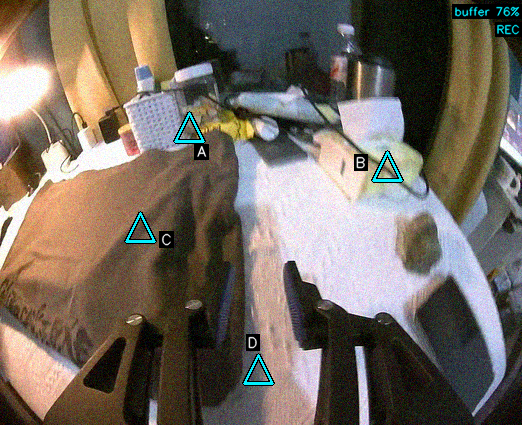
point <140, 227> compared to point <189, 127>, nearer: point <140, 227>
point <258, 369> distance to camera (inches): 4.3
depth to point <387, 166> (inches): 7.3
